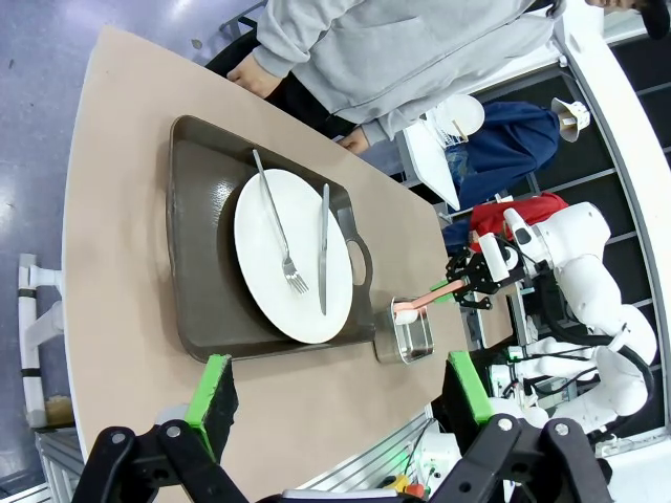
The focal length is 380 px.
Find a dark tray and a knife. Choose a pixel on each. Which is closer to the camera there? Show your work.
Dark tray: at (220, 319), depth ~ 41.0 cm
Knife: at (325, 198), depth ~ 62.0 cm
Comparison: 41.0 < 62.0
Answer: dark tray
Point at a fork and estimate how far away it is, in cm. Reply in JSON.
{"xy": [291, 277], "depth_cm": 51.6}
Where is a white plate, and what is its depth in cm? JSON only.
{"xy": [295, 313], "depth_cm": 50.4}
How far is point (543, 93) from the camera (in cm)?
446.5
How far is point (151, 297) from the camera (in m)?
0.348
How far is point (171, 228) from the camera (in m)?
0.373
